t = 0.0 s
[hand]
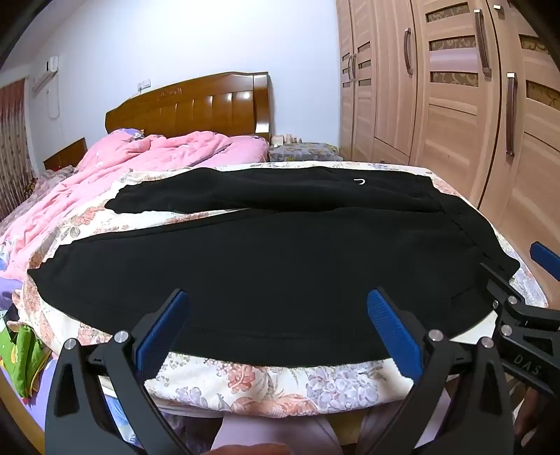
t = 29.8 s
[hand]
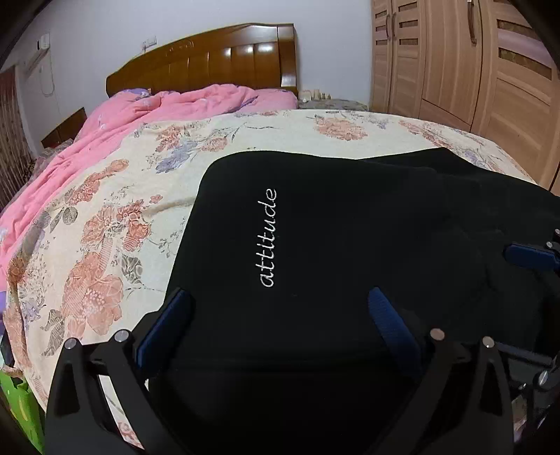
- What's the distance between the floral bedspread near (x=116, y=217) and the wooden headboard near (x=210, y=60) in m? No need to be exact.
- approx. 1.64 m
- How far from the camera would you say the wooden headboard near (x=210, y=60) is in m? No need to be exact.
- approx. 1.19 m
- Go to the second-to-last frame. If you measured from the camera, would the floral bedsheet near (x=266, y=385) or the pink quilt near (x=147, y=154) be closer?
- the floral bedsheet
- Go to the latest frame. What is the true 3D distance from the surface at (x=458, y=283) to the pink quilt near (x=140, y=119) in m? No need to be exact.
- approx. 1.24 m
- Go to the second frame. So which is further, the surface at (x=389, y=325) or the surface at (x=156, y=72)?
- the surface at (x=156, y=72)
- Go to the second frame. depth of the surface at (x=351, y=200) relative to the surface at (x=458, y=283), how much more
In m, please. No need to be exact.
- approx. 0.05 m
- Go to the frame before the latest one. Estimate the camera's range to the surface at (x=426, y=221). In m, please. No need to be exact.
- approx. 0.31 m
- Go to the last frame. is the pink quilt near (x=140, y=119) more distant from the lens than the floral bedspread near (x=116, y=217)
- yes
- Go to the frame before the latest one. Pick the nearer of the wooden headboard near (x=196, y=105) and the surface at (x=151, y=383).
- the surface at (x=151, y=383)
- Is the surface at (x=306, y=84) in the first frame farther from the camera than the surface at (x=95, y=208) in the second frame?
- yes
